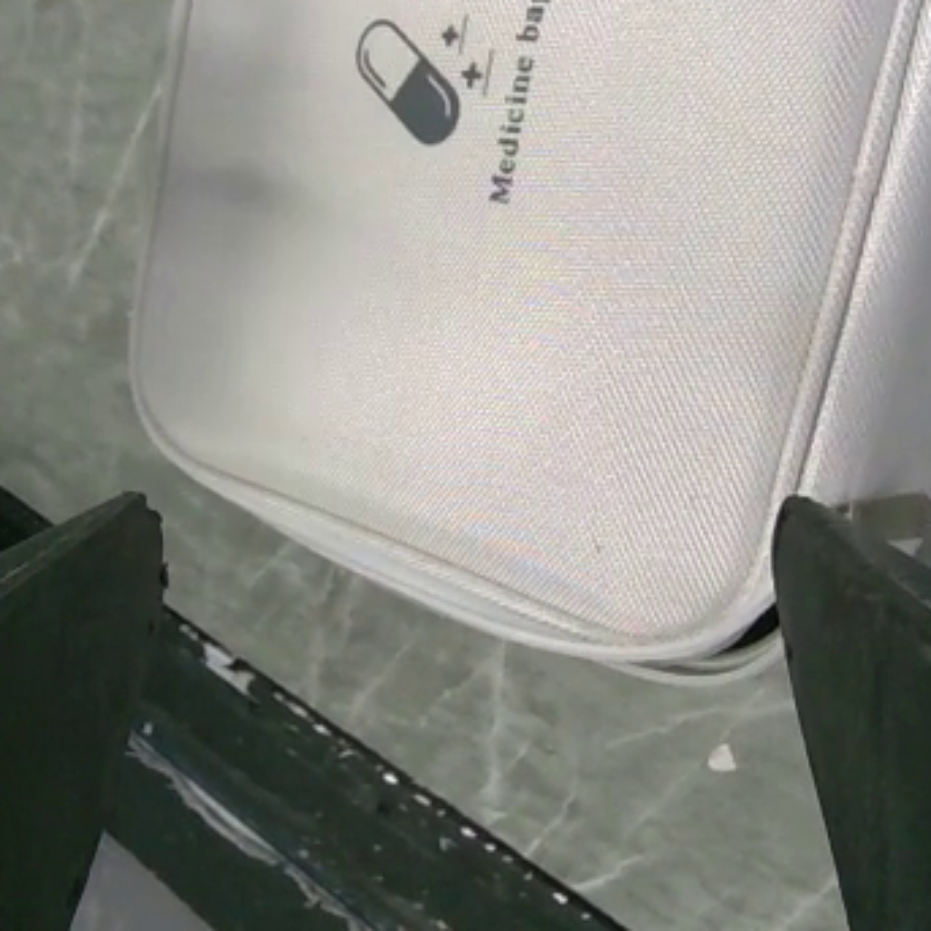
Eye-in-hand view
Prompt: What forward distance along the tool axis separates the fingertips from the pill logo near (394, 69)?
A: 0.162 m
B: 0.242 m
C: 0.361 m
D: 0.537 m
Response: A

Prompt: Lateral offset direction of the pill logo near (394, 69) relative to the TCP: left or right?
A: right
B: left
Response: B

